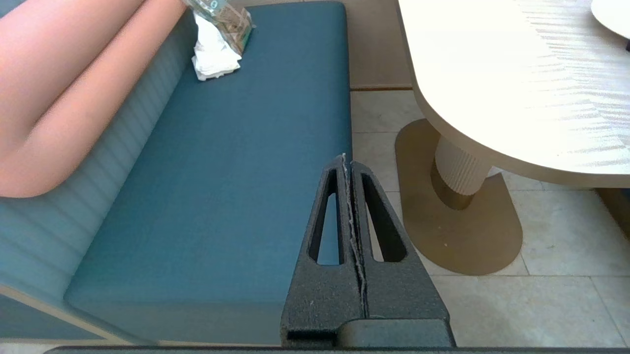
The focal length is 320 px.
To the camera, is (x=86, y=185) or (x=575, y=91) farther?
(x=86, y=185)

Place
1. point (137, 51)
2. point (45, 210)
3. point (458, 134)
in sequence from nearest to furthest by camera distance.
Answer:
point (458, 134)
point (45, 210)
point (137, 51)

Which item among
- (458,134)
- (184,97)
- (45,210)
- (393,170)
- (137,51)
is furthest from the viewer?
(393,170)

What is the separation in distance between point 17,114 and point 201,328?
449 mm

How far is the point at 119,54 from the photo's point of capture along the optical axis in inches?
23.85

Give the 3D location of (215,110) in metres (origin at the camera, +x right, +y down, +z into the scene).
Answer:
(-0.249, -0.177, 0.802)

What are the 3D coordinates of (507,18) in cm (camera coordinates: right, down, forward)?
(29.0, -24.6, 48.3)

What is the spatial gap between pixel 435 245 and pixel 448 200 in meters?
0.151

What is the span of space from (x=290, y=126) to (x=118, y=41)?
371 millimetres

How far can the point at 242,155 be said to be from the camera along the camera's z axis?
0.693 m

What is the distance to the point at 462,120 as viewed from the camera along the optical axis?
340mm

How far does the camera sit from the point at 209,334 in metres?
0.625

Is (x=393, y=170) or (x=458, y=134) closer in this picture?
(x=458, y=134)

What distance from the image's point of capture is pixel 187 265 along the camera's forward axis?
0.536m

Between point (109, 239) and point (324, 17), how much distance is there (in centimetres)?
91.3

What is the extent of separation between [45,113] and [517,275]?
115.0cm

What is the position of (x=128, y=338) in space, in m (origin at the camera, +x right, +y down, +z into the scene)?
(-0.372, 0.311, 0.638)

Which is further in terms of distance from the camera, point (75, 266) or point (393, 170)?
point (393, 170)

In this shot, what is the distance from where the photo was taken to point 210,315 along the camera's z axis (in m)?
0.547

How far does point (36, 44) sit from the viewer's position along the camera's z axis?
49.5 centimetres

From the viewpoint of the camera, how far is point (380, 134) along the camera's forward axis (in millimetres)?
1268

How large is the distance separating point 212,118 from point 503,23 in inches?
24.23

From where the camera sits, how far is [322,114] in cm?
75.8
